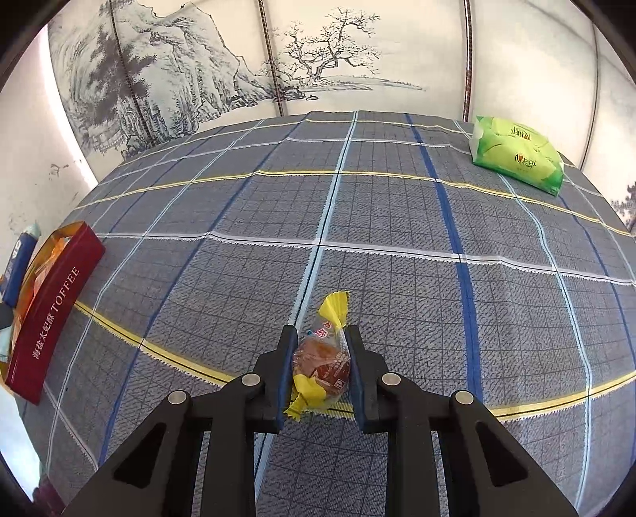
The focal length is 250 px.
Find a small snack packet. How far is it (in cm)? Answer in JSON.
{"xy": [321, 361], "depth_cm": 9.2}
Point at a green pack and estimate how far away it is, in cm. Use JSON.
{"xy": [508, 148], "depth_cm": 20.1}
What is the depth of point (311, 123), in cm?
38.6
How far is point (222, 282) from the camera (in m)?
0.166
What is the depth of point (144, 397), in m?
0.111
